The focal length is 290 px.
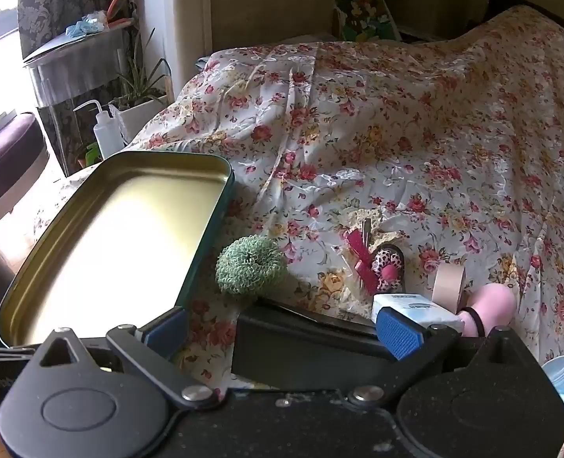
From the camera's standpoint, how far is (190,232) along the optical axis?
11.93 inches

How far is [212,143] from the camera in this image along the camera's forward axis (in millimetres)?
367

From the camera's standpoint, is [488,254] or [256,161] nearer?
[488,254]

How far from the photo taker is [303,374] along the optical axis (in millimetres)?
199

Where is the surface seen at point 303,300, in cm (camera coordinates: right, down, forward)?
(2.1, 6.6, 26.8)

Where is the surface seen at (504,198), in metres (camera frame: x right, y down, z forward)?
(0.313, -0.045, 0.324)

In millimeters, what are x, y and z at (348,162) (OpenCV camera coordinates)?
(87, -87, 370)

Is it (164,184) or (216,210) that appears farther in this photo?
(164,184)

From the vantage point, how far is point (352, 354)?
187 mm

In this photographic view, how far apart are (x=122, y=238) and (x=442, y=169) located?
424 millimetres

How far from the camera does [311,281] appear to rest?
0.914 ft

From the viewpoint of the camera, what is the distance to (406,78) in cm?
41.8

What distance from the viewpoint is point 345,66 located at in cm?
41.0

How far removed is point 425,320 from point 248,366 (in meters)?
0.138

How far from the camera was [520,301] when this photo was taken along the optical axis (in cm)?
23.3

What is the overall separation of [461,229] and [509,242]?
0.237 feet

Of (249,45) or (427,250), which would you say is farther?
(249,45)

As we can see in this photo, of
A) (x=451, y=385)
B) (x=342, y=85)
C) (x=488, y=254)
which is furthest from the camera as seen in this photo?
(x=342, y=85)

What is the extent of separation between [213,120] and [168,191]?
0.120m

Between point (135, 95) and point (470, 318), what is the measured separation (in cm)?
73.4

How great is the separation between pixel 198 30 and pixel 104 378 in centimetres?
54.6

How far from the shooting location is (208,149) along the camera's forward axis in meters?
0.371

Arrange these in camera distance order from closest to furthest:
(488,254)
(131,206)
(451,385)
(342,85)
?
(451,385) → (488,254) → (131,206) → (342,85)
